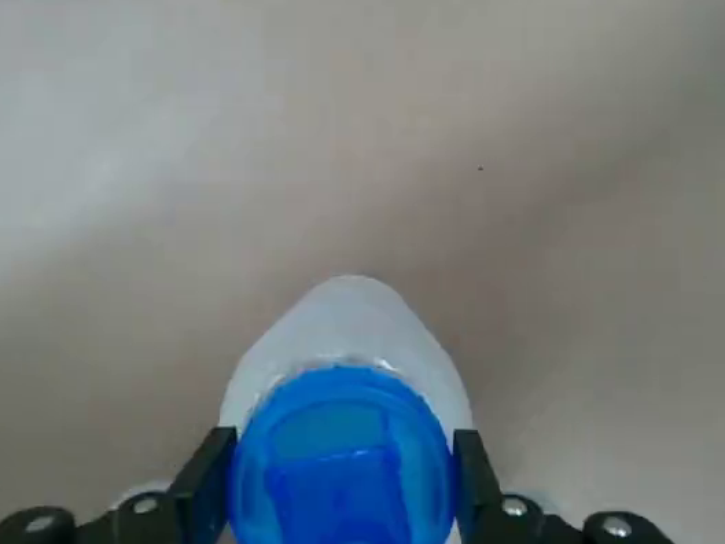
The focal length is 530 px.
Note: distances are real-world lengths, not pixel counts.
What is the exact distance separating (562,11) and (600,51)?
0.136 feet

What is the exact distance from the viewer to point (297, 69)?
1.269 feet

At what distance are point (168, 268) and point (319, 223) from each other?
118 mm

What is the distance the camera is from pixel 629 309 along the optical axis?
422mm

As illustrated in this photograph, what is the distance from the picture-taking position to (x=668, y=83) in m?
0.398

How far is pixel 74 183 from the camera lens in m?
0.391

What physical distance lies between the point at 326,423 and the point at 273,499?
2.5 cm

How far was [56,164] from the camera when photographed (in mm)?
389

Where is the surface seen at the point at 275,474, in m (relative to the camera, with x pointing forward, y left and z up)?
(0.147, 0.024, -0.056)

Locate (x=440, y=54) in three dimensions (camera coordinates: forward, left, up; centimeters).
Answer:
(38.9, -5.7, 15.9)

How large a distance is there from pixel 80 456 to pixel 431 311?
299 millimetres

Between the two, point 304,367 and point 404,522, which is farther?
point 304,367

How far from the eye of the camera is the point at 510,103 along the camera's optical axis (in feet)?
1.300

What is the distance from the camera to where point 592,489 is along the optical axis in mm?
444

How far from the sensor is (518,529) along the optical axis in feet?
0.315

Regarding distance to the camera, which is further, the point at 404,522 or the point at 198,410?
the point at 198,410

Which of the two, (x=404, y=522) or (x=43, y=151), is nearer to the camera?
(x=404, y=522)
